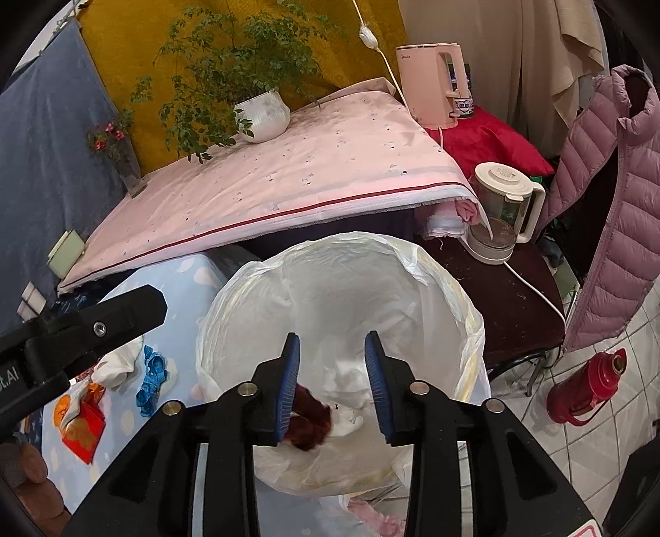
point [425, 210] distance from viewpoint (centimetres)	33.0
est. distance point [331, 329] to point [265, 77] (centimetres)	55.6
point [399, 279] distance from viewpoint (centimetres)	27.9
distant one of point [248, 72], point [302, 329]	point [248, 72]
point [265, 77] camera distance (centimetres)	43.6
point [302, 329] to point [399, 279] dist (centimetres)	15.6
